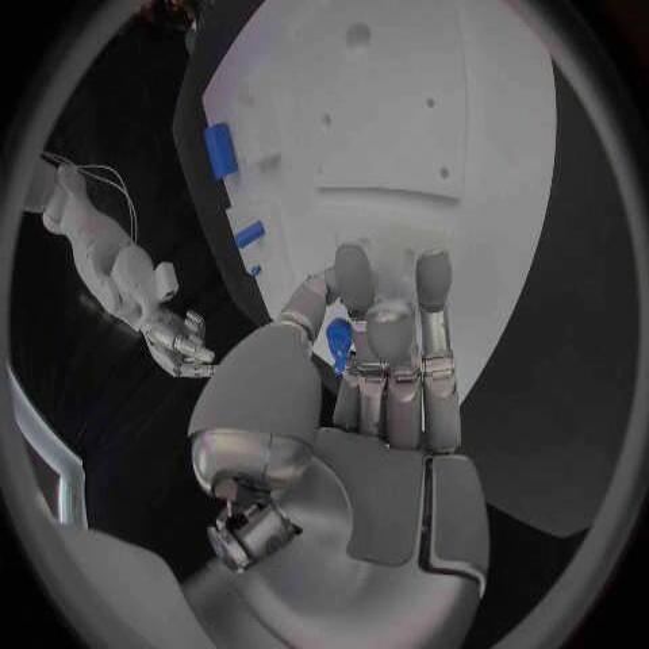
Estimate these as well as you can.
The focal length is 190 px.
Query: i need the depth for pixel <207, 304>
No need to be exact. Tell me briefly.
Result: Seen from the camera, pixel <207, 304> lies at a depth of 45 in.
Query: Find the real distance, not the image one, between pixel <291, 176> and pixel <244, 172>. No need to be exact. Tell me briefly.
Result: From pixel <291, 176> to pixel <244, 172> it is 4 in.
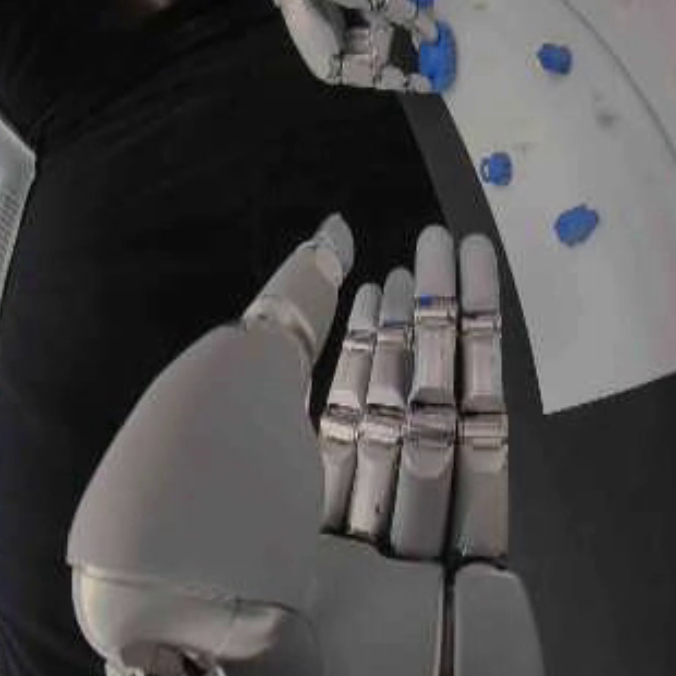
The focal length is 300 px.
Query: i need the depth for pixel <384, 214>
No need to be exact. Tell me briefly.
Result: Seen from the camera, pixel <384, 214> lies at a depth of 30 in.
Query: Find the real distance, not the image one, between pixel <86, 99> and pixel <38, 271>. No need to be exact. Tell me briefly.
Result: From pixel <86, 99> to pixel <38, 271> it is 33 in.
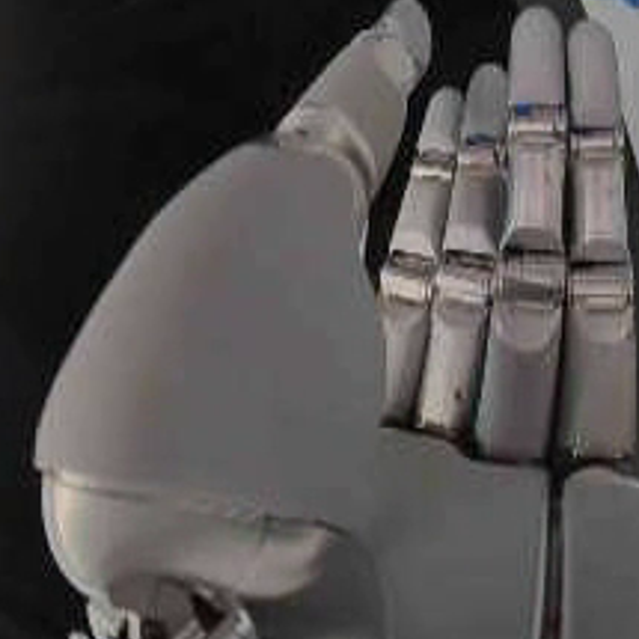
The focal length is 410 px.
Query: i need the depth for pixel <176, 111>
No need to be exact. Tell me briefly.
Result: Seen from the camera, pixel <176, 111> lies at a depth of 29 in.
Query: Find the real distance, not the image one, between pixel <364, 16> and pixel <274, 28>. No need to be exact. Tell me briefly.
Result: From pixel <364, 16> to pixel <274, 28> it is 7 in.
